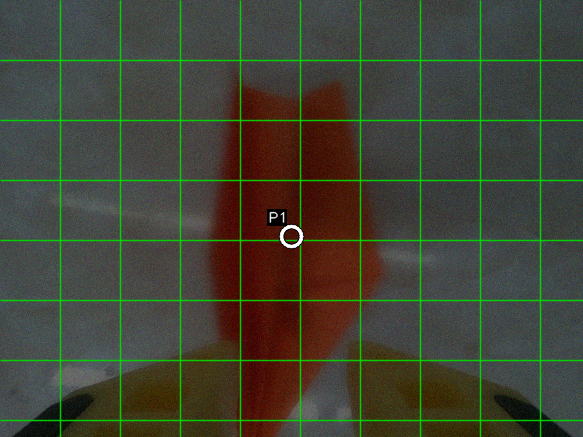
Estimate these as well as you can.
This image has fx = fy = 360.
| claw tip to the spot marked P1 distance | 9.7 centimetres |
